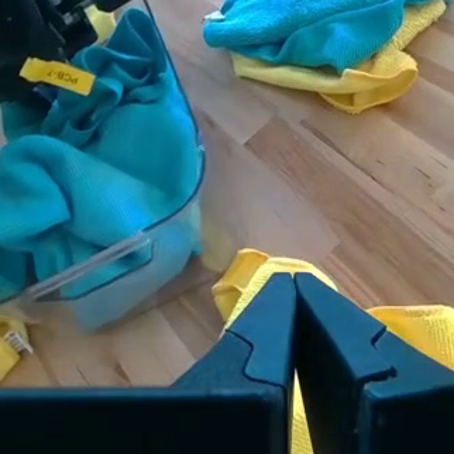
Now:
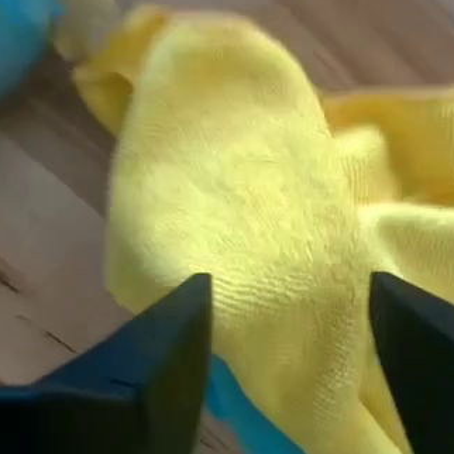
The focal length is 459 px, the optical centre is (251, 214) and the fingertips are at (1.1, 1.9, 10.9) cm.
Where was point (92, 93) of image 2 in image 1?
[216, 295]
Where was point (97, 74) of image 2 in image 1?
[222, 285]
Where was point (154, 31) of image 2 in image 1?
[254, 263]
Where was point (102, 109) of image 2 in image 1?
[220, 305]
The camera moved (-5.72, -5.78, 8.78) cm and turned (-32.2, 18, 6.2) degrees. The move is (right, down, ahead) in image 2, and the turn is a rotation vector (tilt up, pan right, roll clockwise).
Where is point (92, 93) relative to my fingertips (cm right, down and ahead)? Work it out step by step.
Same point in image 1: (216, 295)
Lens distortion: small
Without the rotation = (216, 295) rotated by (32.2, -18, -6.2) degrees = (46, 34)
Disparity in y = 34 − 93 = -59 px
Pixels from centre = 34 − 214 = -180 px
Depth = (focal length × move down − pixels from centre × move ahead) ÷ disparity = (459 × (-5.78) − (-180) × 8.78) ÷ (-59) = (-2653.02 − (-1580.4)) ÷ (-59) = -1072.62 ÷ (-59) = 18.2 cm
Right of the camera = (x − centre x) × depth ÷ focal length = (92 − 251) × 18.2 ÷ 459 = -6.3 cm
Down from the camera = (y − centre y) × depth ÷ focal length = (93 − 214) × 18.2 ÷ 459 = -4.8 cm
Offset = (right, down, depth) − fingertips = (-6.3, -4.8, 18.2) − (1.1, 1.9, 10.9) = (-7.4, -6.7, 7.3) cm
If I closed now, would that point be between the fingertips? no
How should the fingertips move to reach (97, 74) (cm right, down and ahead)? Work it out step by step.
Same point in image 1: (222, 285)
Lens distortion: small
Without the rotation = (222, 285) rotated by (32.2, -18, -6.2) degrees = (50, 21)
Disparity in y = 21 − 74 = -53 px
Pixels from centre = 21 − 214 = -193 px
Depth = (focal length × move down − pixels from centre × move ahead) ÷ disparity = (459 × (-5.78) − (-193) × 8.78) ÷ (-53) = (-2653.02 − (-1694.54)) ÷ (-53) = -958.48 ÷ (-53) = 18.1 cm
Right of the camera = (x − centre x) × depth ÷ focal length = (97 − 251) × 18.1 ÷ 459 = -6.1 cm
Down from the camera = (y − centre y) × depth ÷ focal length = (74 − 214) × 18.1 ÷ 459 = -5.5 cm
Offset = (right, down, depth) − fingertips = (-6.1, -5.5, 18.1) − (1.1, 1.9, 10.9) = (-7.2, -7.4, 7.2) cm
If I closed now, would that point be between the fingertips? no
